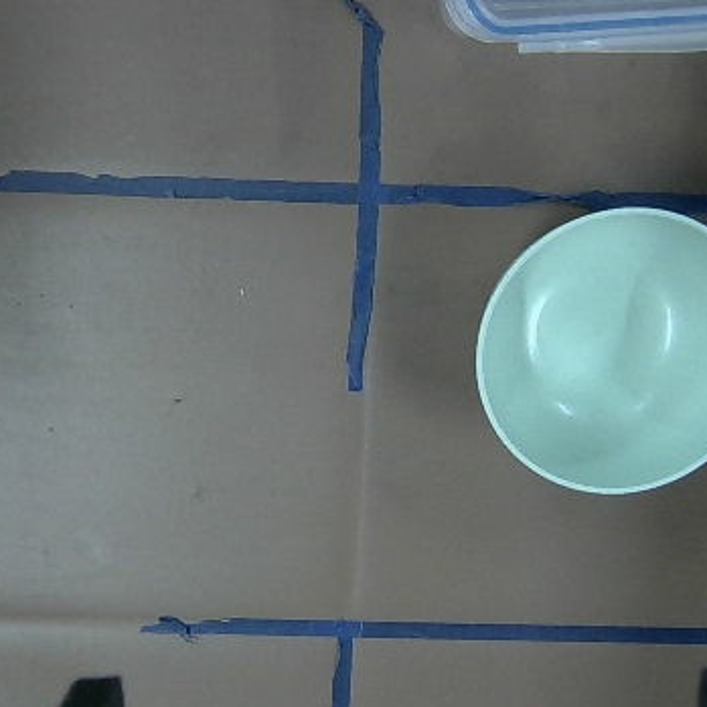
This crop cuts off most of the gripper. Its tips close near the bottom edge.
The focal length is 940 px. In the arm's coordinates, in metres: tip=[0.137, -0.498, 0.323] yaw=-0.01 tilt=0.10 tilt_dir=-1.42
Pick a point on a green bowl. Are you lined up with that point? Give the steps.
Green bowl: pixel (622, 345)
Spot straight below the gripper: (351, 349)
Offset right in the picture ≈ 0.138 m
Offset up in the picture ≈ 0.000 m
Picture right, in the arm's axes = (cos(yaw), sin(yaw)) = (cos(-0.01), sin(-0.01)) = (1.000, -0.010)
Picture up, in the arm's axes = (-sin(yaw), cos(yaw)) = (0.010, 1.000)
Move = offset right × picture right + offset up × picture up = 0.138 × (1.000, -0.010) + 0.000 × (0.010, 1.000) = (0.138, -0.001) m
Target = tip + move = (0.137, -0.498) + (0.138, -0.001) = (0.275, -0.499) m
Length of the move = √(0.138² + (-0.001)²) = 0.138 m
Lined up (within 0.02 m)? 0.138 ≥ 0.02, so no
